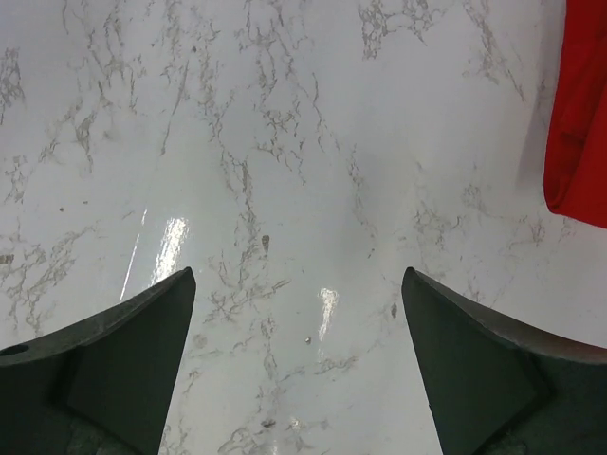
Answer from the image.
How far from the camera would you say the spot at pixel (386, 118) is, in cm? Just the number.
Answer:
32.5
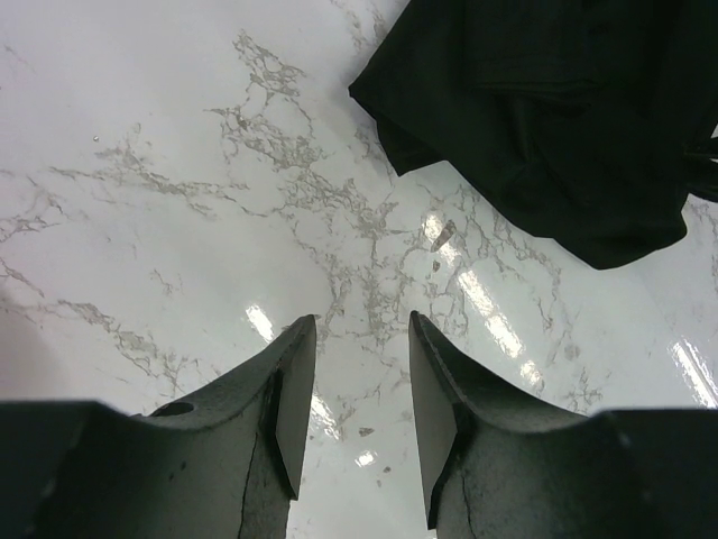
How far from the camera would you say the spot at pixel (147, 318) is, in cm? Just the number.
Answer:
28.3
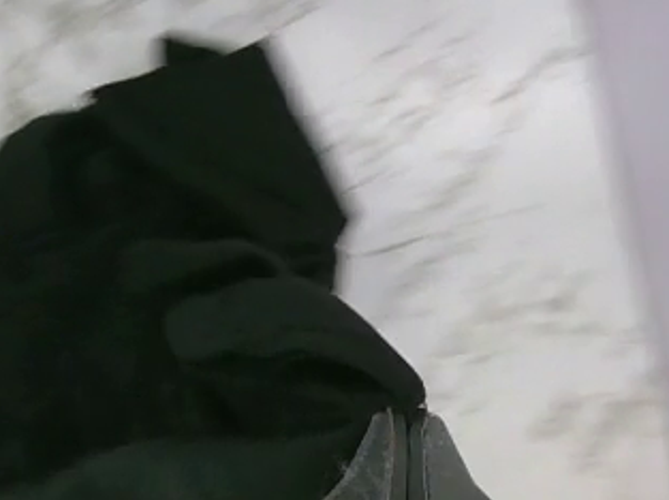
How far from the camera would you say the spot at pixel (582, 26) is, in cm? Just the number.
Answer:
61.9
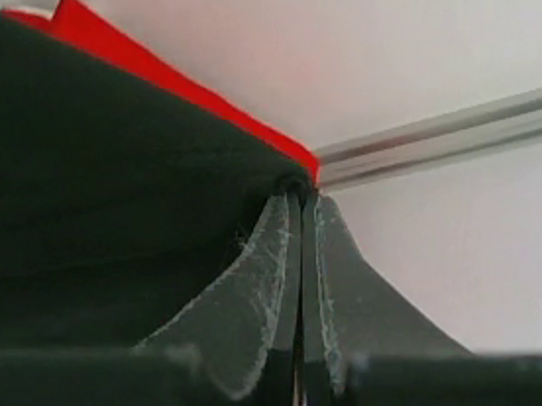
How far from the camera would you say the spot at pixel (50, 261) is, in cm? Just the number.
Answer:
25.6
